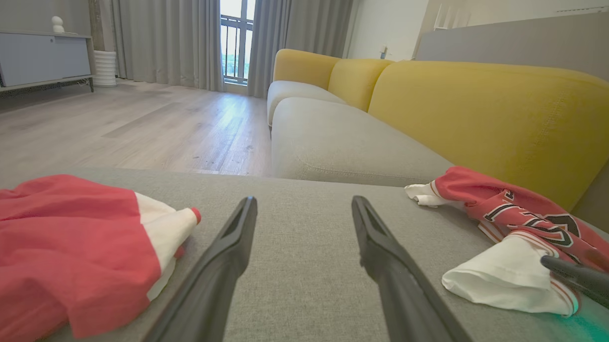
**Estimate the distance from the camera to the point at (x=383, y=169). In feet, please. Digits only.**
2.1

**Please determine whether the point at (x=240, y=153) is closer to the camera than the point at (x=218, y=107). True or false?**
true

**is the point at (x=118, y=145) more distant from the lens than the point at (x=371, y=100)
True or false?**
false

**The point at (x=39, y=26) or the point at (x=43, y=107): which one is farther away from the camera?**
point at (x=39, y=26)

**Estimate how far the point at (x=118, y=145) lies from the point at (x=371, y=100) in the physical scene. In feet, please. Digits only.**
5.1

